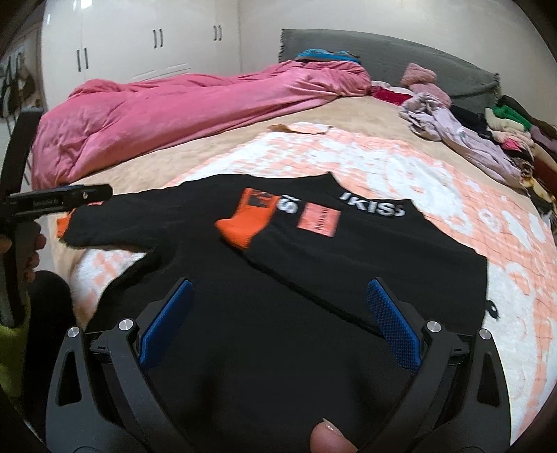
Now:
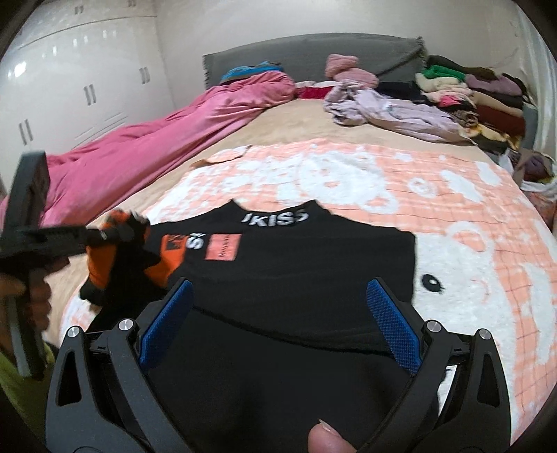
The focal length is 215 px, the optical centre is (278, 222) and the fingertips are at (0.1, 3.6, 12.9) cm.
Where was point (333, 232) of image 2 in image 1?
[423, 236]
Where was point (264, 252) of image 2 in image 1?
[360, 237]
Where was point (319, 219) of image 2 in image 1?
[413, 219]
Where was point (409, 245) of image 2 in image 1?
[482, 269]
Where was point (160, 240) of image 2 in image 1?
[241, 192]
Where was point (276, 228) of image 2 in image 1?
[374, 216]
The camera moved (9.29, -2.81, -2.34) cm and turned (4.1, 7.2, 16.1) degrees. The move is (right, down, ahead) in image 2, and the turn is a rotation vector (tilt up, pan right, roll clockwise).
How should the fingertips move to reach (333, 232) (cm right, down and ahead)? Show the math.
Same point in image 1: (423, 236)
Lens distortion: too large to triangulate
Estimated depth ≈ 28.4 cm
Right of the camera = (x - centre x) · depth / focal length = (333 - 278) · 28.4 / 215 = 7.3 cm
Down from the camera = (y - centre y) · depth / focal length = (232 - 222) · 28.4 / 215 = 1.3 cm
From the fingertips = (right, down, depth) - fingertips = (7.3, 1.3, 28.4) - (0.1, 3.6, 12.9) = (7.2, -2.3, 15.5) cm
Would closing now pinch that exact spot? no
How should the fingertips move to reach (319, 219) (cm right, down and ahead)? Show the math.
Same point in image 1: (413, 219)
Lens distortion: too large to triangulate
Estimated depth ≈ 30.4 cm
Right of the camera = (x - centre x) · depth / focal length = (319 - 278) · 30.4 / 215 = 5.8 cm
Down from the camera = (y - centre y) · depth / focal length = (219 - 222) · 30.4 / 215 = -0.4 cm
From the fingertips = (right, down, depth) - fingertips = (5.8, -0.4, 30.4) - (0.1, 3.6, 12.9) = (5.7, -4.0, 17.5) cm
Would closing now pinch that exact spot? no
